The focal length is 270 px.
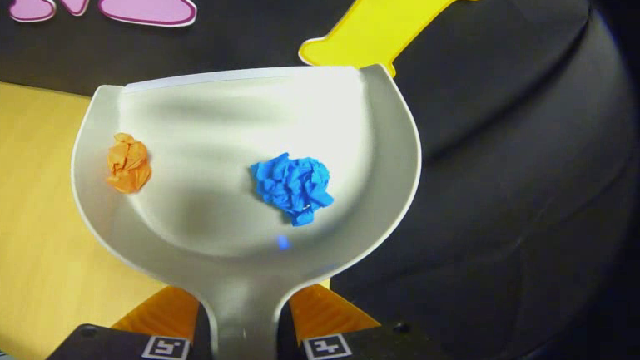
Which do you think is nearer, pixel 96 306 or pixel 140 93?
pixel 140 93

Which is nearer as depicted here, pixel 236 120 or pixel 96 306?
pixel 236 120

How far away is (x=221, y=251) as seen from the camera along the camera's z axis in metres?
0.14

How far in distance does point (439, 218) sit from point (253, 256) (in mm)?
646

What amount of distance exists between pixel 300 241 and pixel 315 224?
1.4 centimetres

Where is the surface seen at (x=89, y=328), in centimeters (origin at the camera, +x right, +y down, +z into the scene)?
(-7.2, 6.4, 5.3)

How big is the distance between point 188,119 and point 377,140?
0.13 meters

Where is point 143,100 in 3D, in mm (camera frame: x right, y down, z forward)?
(-122, -64, 150)

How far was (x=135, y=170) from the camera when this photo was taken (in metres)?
0.14

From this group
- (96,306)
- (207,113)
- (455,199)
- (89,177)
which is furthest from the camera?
(455,199)

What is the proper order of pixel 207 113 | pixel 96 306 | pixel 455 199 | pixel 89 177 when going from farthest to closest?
pixel 455 199, pixel 96 306, pixel 207 113, pixel 89 177

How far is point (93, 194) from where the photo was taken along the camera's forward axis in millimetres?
111

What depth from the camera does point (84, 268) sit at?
0.27 m

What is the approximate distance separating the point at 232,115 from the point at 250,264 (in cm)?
10.9

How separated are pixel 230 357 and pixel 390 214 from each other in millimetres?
104

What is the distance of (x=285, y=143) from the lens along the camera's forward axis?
0.17 meters

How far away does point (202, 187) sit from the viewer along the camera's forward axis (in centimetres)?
15.5

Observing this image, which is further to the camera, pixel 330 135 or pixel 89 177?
pixel 330 135

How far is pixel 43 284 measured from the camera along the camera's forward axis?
8.44 inches

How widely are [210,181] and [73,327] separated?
0.39 meters

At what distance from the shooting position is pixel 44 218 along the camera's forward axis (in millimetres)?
267

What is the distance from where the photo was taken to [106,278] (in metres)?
0.29

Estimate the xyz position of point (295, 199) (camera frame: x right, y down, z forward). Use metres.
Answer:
(-0.014, 0.014, 0.159)
